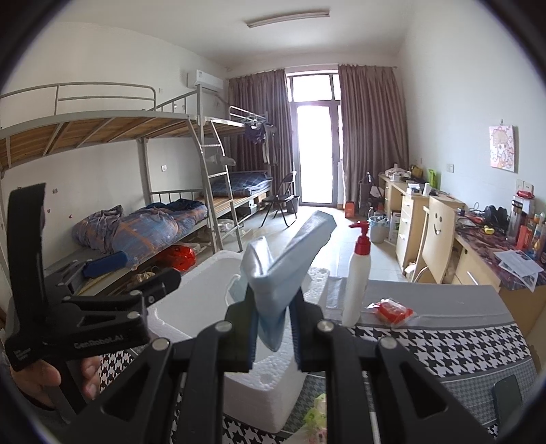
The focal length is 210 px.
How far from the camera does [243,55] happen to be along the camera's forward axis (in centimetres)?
283.5

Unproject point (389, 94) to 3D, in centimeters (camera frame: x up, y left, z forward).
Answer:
(238.0, -199.1, 260.4)

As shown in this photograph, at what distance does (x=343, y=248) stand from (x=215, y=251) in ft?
4.783

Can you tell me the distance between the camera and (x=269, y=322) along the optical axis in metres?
0.103

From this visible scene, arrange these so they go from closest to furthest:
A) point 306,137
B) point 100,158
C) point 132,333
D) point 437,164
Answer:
point 132,333 < point 100,158 < point 437,164 < point 306,137

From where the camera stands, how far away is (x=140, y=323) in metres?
0.089

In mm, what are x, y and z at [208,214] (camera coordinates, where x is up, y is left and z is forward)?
(189, 665, 2064)

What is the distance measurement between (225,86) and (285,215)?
9.427ft

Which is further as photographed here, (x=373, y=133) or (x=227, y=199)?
(x=373, y=133)

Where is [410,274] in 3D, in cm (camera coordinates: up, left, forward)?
(-35.3, -116.5, 147.8)

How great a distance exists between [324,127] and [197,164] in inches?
91.26

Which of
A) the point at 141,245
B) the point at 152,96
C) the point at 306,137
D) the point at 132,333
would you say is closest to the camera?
the point at 132,333

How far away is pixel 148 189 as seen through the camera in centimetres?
228.7

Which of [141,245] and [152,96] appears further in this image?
[152,96]

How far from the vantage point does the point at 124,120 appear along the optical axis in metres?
1.106

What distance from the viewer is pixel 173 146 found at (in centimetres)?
260.8

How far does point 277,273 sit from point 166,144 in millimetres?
3073

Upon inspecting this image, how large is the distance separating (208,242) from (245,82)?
3.206 m

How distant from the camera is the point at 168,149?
8.265 ft

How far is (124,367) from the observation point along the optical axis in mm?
243

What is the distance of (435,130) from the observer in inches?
66.40

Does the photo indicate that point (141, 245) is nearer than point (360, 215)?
Yes

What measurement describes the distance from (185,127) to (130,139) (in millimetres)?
711
